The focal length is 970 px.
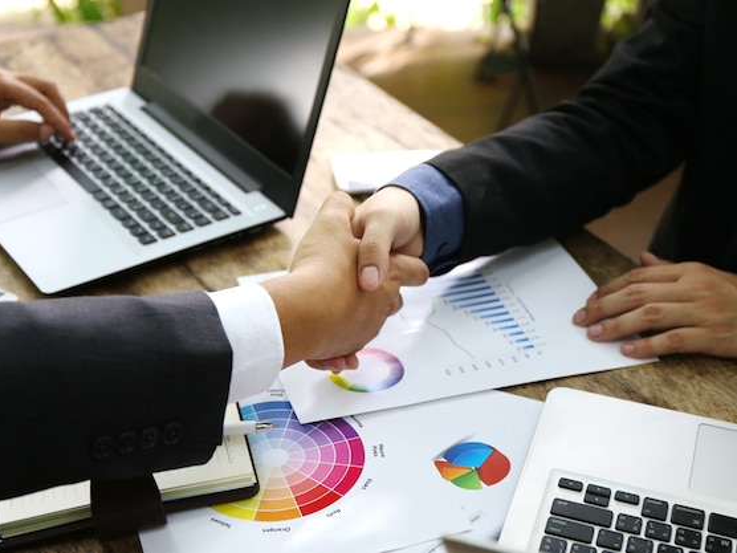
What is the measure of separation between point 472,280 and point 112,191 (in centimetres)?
46

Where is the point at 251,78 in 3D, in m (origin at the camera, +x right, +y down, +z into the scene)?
(-0.15, -0.25, 1.22)

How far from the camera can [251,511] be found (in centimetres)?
81

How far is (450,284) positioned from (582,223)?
0.68 ft

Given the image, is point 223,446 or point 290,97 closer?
point 223,446

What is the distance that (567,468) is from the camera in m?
0.85

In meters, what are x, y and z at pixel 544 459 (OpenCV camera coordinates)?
(0.16, 0.16, 0.86)

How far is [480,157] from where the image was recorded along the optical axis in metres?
1.15

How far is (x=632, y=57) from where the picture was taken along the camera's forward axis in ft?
4.22

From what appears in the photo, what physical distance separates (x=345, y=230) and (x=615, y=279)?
0.33m

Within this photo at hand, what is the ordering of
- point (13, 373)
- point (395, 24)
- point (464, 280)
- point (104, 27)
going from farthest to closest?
point (395, 24), point (104, 27), point (464, 280), point (13, 373)

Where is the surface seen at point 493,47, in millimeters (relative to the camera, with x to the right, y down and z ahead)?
(441, -807, 3422)

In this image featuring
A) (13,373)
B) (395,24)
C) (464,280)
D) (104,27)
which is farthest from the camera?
(395,24)

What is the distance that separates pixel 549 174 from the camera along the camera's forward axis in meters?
1.18

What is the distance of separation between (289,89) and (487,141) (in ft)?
0.81

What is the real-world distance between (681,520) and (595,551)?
3.2 inches

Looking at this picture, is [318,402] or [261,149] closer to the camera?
[318,402]

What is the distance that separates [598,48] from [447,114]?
734mm

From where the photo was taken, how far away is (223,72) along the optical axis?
1.27 m

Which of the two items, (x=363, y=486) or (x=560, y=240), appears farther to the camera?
(x=560, y=240)

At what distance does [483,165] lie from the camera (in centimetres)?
114

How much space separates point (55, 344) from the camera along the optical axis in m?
0.77

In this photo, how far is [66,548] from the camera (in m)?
0.78
